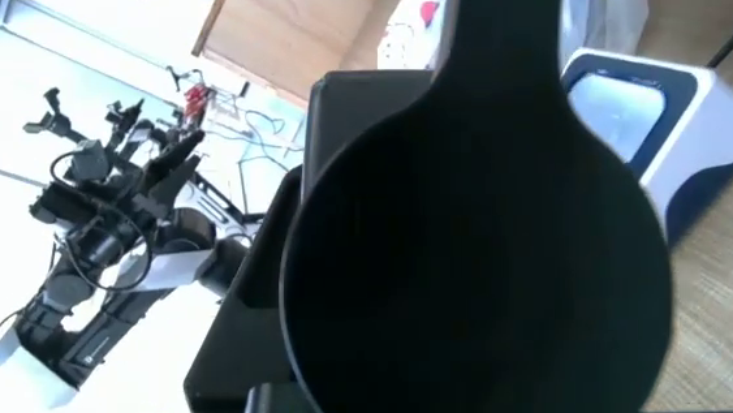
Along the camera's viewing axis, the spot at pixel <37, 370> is 55.3 cm out.
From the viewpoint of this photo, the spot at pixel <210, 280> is 58.6 cm away.
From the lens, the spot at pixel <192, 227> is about 56.3 cm away.
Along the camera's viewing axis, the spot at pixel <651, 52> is 30.9 cm out.
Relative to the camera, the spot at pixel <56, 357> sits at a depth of 56.8 cm.
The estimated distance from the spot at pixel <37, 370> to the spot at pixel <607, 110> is 71.6 cm.
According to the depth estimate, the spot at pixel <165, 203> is 51.9 cm from the camera.
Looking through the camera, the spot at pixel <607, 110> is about 25.3 cm away.
